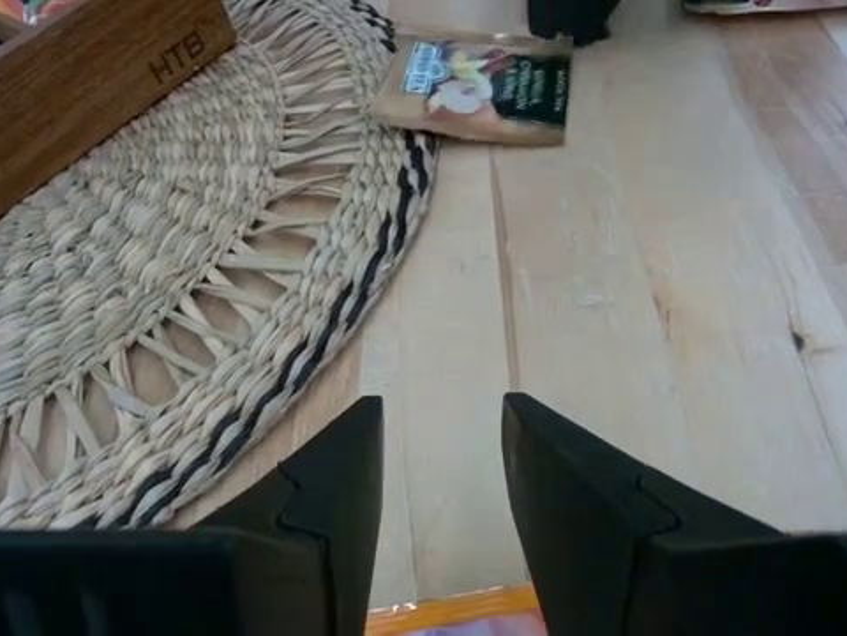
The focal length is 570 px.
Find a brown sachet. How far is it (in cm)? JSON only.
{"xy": [473, 87], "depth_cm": 23.5}
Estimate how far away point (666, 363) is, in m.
0.155
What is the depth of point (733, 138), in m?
0.198
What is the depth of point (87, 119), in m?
0.249
